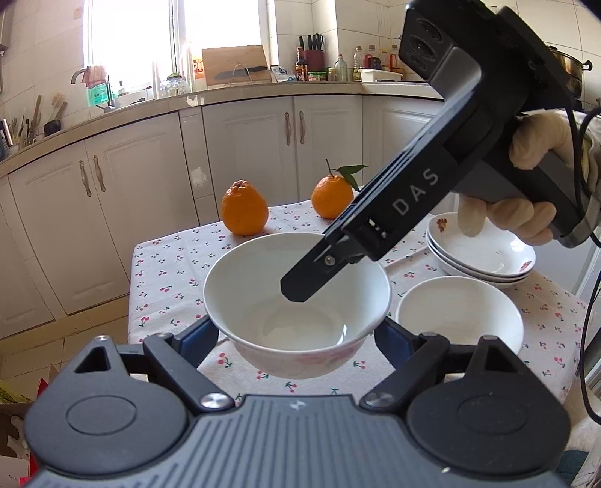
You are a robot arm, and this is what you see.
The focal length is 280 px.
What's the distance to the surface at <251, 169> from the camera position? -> 111.2 centimetres
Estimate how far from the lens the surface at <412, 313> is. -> 23.4 centimetres
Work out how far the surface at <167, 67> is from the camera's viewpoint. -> 114.4 centimetres
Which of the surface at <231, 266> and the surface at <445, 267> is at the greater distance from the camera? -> the surface at <445, 267>
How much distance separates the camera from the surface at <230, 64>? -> 121.2 centimetres
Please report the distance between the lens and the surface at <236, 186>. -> 44.6 centimetres
